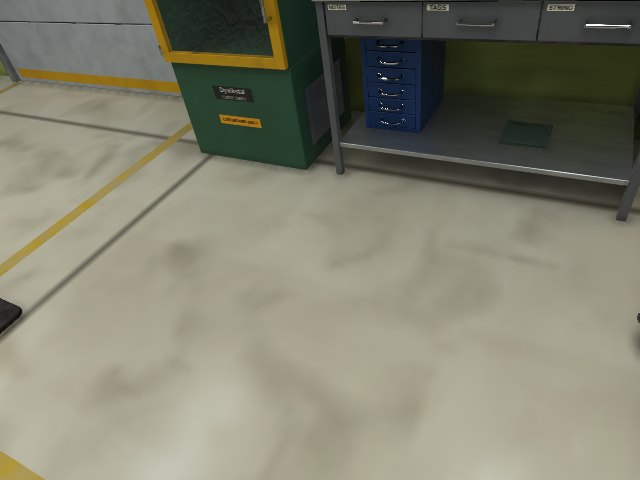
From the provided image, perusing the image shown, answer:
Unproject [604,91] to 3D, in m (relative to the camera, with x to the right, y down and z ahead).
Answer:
(1.357, -0.708, 2.237)

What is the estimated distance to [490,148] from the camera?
2078mm

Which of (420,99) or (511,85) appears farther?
(511,85)

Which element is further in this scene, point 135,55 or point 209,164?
point 135,55

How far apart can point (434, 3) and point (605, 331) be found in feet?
4.16

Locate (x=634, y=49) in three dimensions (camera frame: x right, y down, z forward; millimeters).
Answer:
(1394, -844, 2078)

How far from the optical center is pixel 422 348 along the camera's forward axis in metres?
1.56

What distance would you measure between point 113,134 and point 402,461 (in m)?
2.77

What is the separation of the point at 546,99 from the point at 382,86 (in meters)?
0.88

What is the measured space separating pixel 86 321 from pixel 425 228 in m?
1.43

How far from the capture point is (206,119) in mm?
2570

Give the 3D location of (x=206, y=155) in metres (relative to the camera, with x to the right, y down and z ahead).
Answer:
(-0.665, -0.495, 2.748)

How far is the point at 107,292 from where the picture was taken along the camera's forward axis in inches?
77.35

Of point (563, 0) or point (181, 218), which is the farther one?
point (181, 218)

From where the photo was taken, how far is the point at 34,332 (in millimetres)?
1844

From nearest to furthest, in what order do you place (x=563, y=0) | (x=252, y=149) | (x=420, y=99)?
(x=563, y=0) → (x=420, y=99) → (x=252, y=149)

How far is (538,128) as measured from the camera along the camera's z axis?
214.5 centimetres

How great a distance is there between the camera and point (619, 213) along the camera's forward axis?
1.87 metres

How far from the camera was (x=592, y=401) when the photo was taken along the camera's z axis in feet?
4.43

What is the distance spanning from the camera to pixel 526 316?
1.60 m

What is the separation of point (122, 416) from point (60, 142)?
2.32 meters

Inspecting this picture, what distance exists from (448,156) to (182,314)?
1308mm

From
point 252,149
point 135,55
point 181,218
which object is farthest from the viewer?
point 135,55
